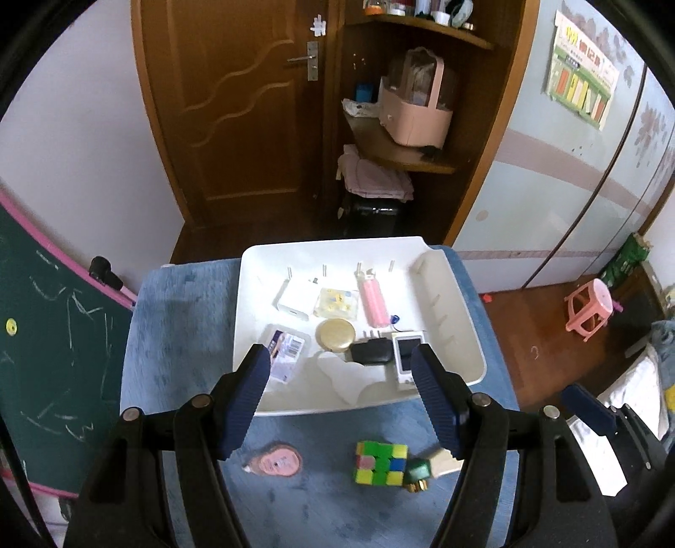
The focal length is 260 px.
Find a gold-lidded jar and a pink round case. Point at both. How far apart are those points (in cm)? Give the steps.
Gold-lidded jar: pixel (335, 334), depth ≈ 37.2 cm
Pink round case: pixel (276, 460), depth ≈ 26.1 cm
Offset across the image ≈ 16.4 cm
Depth offset = 37.2 − 26.1 = 11.1 cm
Straight-line distance = √(offset across the image² + depth offset²) = √(16.4² + 11.1²) = 19.8 cm
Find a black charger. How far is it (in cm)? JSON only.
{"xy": [371, 352], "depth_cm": 35.0}
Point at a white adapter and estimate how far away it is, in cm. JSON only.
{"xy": [295, 297], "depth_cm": 39.0}
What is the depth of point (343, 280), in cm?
44.0
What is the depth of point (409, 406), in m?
0.326
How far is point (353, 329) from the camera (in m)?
0.377
